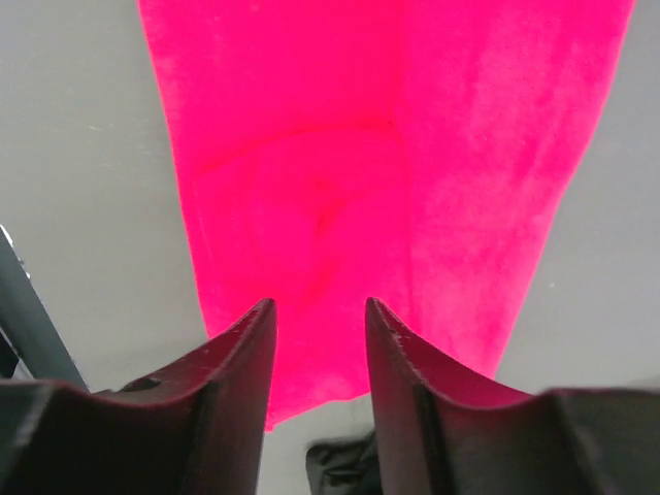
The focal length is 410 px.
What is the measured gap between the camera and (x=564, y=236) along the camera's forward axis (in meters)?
0.264

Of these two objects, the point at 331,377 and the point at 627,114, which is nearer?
the point at 627,114

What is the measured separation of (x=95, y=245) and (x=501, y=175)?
216 millimetres

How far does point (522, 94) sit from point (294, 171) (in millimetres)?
116

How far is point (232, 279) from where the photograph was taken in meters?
0.224

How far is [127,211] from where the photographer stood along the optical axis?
0.198m

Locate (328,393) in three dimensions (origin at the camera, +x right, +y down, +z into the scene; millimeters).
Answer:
(-1, 104, 293)

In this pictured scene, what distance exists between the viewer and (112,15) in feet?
0.504

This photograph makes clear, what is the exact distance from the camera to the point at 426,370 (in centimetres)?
8.2

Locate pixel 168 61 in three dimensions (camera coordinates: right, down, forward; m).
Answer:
(-0.064, -0.075, 0.159)

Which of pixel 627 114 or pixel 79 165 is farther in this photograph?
pixel 627 114

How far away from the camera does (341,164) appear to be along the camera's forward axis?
19.7cm

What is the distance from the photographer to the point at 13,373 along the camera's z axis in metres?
0.243

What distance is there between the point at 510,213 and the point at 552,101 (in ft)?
0.203

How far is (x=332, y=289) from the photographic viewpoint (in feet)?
0.787

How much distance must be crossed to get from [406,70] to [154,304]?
183 mm

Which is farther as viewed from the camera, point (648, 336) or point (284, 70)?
point (648, 336)

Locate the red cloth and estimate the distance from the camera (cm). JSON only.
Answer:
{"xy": [392, 155], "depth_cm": 19.8}
